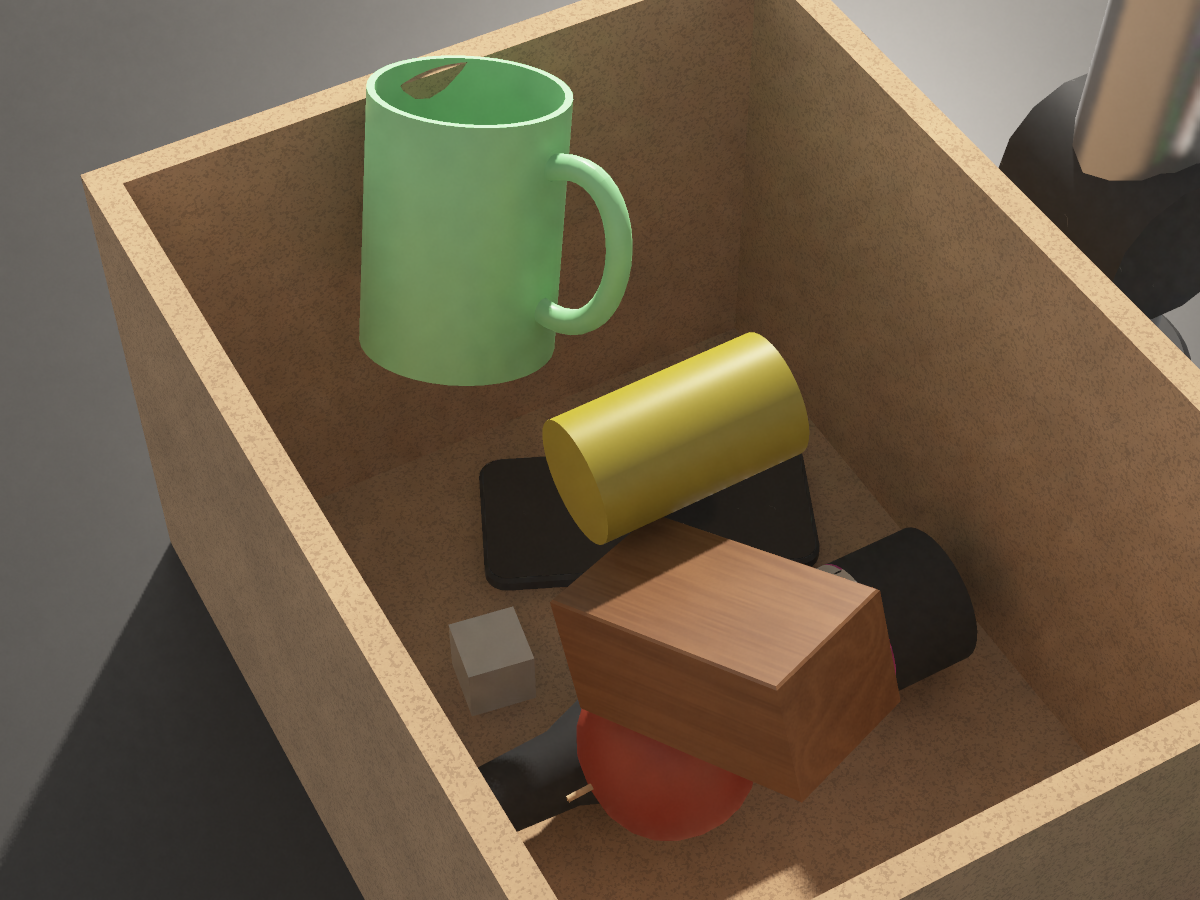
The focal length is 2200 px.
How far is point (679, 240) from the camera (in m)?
1.000
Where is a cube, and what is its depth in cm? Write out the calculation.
Position in the image: (492, 661)
Edge pixels: (480, 616), (506, 705)
Size in pixels = √((506 − 480)² + (705 − 616)²) = 93 px
Physical size ≈ 3.9 cm
Distance from the camera = focal length × physical size / size in pixels = 2200 × 3.9 / 93 = 92.3 cm
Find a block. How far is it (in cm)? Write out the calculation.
Position in the image: (729, 654)
Edge pixels: (573, 582), (885, 715)
Size in pixels = √((885 − 573)² + (715 − 582)²) = 339 px
Physical size ≈ 11.7 cm
Distance from the camera = focal length × physical size / size in pixels = 2200 × 11.7 / 339 = 75.9 cm
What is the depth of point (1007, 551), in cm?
90.2
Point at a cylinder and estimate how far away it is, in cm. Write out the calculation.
Position in the image: (676, 437)
Edge pixels: (558, 489), (796, 384)
Size in pixels = √((796 − 558)² + (489 − 384)²) = 260 px
Physical size ≈ 9.3 cm
Distance from the camera = focal length × physical size / size in pixels = 2200 × 9.3 / 260 = 78.7 cm
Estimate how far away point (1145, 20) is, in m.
0.849
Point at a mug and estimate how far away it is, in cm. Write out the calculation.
Position in the image: (475, 223)
Edge pixels: (493, 383), (502, 60)
Size in pixels = √((502 − 493)² + (383 − 60)²) = 323 px
Physical size ≈ 12.7 cm
Distance from the camera = focal length × physical size / size in pixels = 2200 × 12.7 / 323 = 86.5 cm
